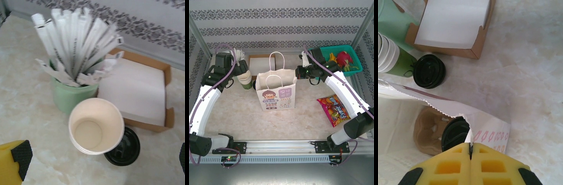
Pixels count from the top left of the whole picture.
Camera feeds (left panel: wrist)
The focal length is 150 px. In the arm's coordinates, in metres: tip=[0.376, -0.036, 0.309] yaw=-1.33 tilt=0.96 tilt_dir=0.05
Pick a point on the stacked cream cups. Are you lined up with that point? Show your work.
Stacked cream cups: at (95, 125)
Spot straight below the gripper: (70, 165)
Offset right in the image ≈ 0.043 m
Offset up in the image ≈ 0.081 m
Image right, in the arm's axes = (cos(yaw), sin(yaw)) = (cos(-1.33), sin(-1.33)) = (0.238, -0.971)
Image up, in the arm's axes = (-sin(yaw), cos(yaw)) = (0.971, 0.238)
Move = offset right × image right + offset up × image up = 0.043 × (0.238, -0.971) + 0.081 × (0.971, 0.238) = (0.089, -0.022) m
Goal = tip + move = (0.376, -0.036) + (0.089, -0.022) = (0.465, -0.058) m
Length of the move = √(0.089² + (-0.022)²) = 0.092 m
Lined up (within 0.02 m)? 0.092 ≥ 0.02, so no
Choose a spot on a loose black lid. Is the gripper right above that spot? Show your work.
Loose black lid: at (126, 148)
Spot straight below the gripper: (70, 165)
Offset right in the image ≈ 0.129 m
Offset up in the image ≈ 0.039 m
Image right, in the arm's axes = (cos(yaw), sin(yaw)) = (cos(-1.33), sin(-1.33)) = (0.238, -0.971)
Image up, in the arm's axes = (-sin(yaw), cos(yaw)) = (0.971, 0.238)
Move = offset right × image right + offset up × image up = 0.129 × (0.238, -0.971) + 0.039 × (0.971, 0.238) = (0.069, -0.116) m
Goal = tip + move = (0.376, -0.036) + (0.069, -0.116) = (0.445, -0.152) m
Length of the move = √(0.069² + (-0.116)²) = 0.135 m
Lined up (within 0.02 m)? 0.135 ≥ 0.02, so no
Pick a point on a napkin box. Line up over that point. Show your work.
Napkin box: at (138, 92)
Spot straight below the gripper: (70, 165)
Offset right in the image ≈ 0.169 m
Offset up in the image ≈ 0.193 m
Image right, in the arm's axes = (cos(yaw), sin(yaw)) = (cos(-1.33), sin(-1.33)) = (0.238, -0.971)
Image up, in the arm's axes = (-sin(yaw), cos(yaw)) = (0.971, 0.238)
Move = offset right × image right + offset up × image up = 0.169 × (0.238, -0.971) + 0.193 × (0.971, 0.238) = (0.228, -0.118) m
Goal = tip + move = (0.376, -0.036) + (0.228, -0.118) = (0.604, -0.154) m
Length of the move = √(0.228² + (-0.118)²) = 0.257 m
Lined up before the move (within 0.02 m)? 0.257 ≥ 0.02, so no
